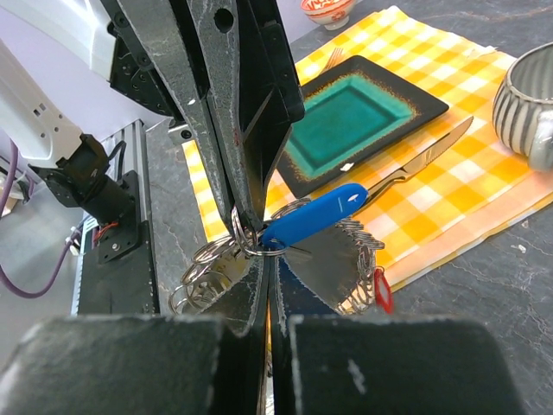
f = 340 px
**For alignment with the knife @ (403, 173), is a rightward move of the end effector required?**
Yes.

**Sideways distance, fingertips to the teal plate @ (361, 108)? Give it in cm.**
right 12.2

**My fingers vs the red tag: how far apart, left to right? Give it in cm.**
right 10.2

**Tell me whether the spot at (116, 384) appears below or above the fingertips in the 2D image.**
Below.

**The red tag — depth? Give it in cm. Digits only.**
29.4

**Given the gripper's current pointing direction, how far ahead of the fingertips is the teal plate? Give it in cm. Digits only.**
32.1

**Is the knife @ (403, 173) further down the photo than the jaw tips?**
No.

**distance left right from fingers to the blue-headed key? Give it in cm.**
right 0.2

